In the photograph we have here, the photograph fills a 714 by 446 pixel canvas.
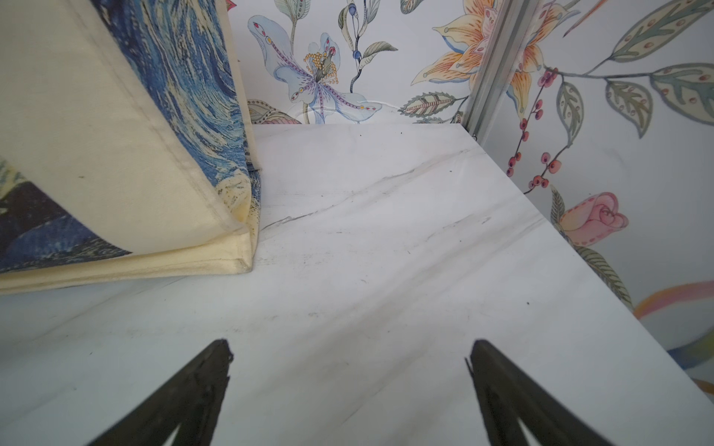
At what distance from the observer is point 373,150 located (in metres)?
0.371

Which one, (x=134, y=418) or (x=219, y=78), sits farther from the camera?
(x=219, y=78)

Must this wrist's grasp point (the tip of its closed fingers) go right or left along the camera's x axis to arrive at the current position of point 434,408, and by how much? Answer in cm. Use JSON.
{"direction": "right", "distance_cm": 5.4}

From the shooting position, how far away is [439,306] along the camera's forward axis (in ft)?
0.676

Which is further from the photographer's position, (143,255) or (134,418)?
(143,255)

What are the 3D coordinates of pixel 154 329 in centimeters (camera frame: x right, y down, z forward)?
(-13.9, 7.8, 17.9)

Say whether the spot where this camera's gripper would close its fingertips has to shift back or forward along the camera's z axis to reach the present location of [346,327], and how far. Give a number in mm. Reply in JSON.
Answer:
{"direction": "forward", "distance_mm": 95}

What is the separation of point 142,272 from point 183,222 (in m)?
0.056

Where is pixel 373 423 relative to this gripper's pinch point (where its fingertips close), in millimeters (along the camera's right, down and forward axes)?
(14, 68, 56)

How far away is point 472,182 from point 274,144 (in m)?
0.281

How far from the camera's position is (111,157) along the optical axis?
5.48 inches

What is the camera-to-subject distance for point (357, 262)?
0.233m

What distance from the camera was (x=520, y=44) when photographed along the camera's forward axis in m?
0.379

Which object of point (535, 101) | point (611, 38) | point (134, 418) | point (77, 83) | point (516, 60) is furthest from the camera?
point (516, 60)

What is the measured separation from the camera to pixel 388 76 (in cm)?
43.0

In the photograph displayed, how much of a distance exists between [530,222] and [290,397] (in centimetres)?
28.8

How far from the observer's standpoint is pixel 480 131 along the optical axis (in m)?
0.464

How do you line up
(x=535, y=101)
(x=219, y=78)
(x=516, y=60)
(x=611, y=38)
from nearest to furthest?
(x=219, y=78) < (x=611, y=38) < (x=535, y=101) < (x=516, y=60)

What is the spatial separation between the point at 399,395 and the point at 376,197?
188 millimetres

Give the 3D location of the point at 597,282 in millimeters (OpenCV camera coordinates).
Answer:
(228, 59, 228)

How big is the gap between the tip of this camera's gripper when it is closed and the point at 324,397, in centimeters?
8.8

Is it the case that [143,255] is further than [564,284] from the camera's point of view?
No

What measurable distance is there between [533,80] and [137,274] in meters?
0.517

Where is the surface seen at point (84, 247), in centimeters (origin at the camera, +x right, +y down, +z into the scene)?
(-18.6, 2.2, 17.5)

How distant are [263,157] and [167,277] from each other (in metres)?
0.186

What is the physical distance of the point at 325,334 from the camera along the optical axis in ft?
0.609

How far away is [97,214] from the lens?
0.161 metres
